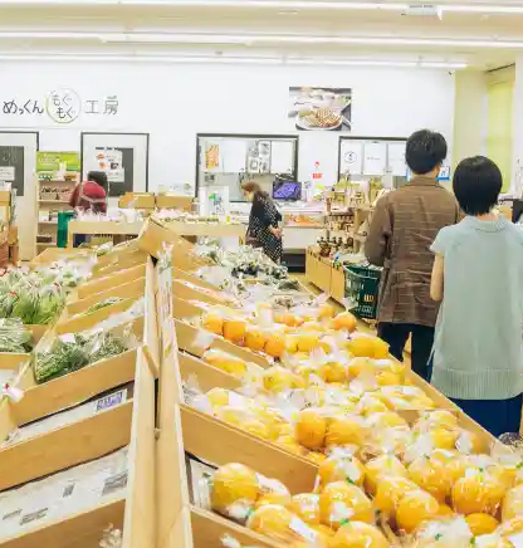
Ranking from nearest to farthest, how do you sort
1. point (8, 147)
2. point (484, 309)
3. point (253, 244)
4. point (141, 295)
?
point (484, 309)
point (141, 295)
point (253, 244)
point (8, 147)

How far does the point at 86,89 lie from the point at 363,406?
14689mm

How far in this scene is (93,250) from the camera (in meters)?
7.17

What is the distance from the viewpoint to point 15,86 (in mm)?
16367

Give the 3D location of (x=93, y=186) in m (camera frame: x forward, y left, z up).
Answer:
(12.34, 2.41, 1.26)

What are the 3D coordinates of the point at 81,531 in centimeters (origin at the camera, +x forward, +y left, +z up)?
(165, 34, -49)

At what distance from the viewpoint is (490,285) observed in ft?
10.8

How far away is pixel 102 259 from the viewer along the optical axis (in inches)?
232

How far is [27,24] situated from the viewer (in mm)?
12158

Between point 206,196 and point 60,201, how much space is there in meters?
6.56

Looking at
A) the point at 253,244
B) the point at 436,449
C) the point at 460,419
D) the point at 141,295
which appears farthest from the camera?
the point at 253,244

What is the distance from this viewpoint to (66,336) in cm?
362

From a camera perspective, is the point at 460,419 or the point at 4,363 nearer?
the point at 460,419

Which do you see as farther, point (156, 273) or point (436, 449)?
point (156, 273)

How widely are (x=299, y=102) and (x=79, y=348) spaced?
44.1 feet

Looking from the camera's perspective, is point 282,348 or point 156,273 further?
point 156,273

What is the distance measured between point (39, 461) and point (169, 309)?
1.26 metres

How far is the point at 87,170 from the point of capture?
16.3 metres

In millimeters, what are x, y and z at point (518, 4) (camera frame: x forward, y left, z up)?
(9610, -2933, 3076)

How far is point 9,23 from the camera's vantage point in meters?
12.1

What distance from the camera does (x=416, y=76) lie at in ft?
53.1

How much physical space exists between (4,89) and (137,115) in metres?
2.59

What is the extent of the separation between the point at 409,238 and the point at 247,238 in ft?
24.9
